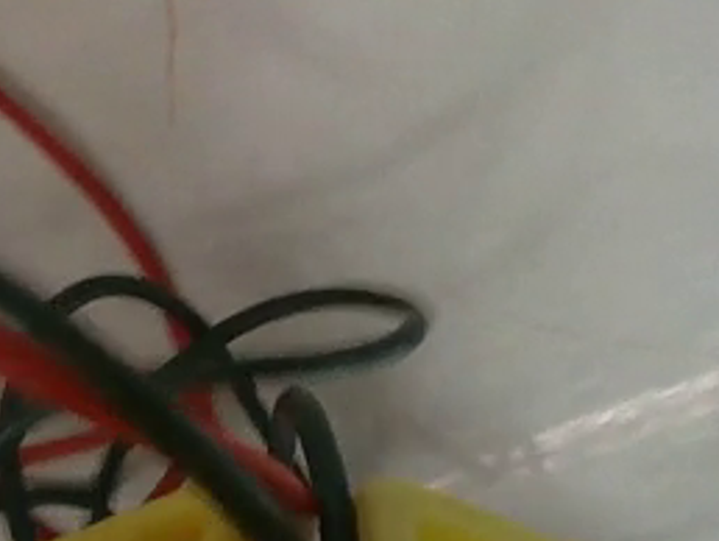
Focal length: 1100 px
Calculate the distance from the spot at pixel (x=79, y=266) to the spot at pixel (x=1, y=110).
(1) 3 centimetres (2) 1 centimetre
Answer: 1
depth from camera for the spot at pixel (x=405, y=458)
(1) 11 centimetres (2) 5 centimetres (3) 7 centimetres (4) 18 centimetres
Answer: 4
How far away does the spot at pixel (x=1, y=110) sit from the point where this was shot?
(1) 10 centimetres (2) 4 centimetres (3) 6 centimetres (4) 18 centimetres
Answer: 4
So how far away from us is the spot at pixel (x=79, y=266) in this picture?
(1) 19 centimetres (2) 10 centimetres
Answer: 1
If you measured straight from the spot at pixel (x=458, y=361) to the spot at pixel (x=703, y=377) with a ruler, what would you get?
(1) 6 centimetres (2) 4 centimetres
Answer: 2
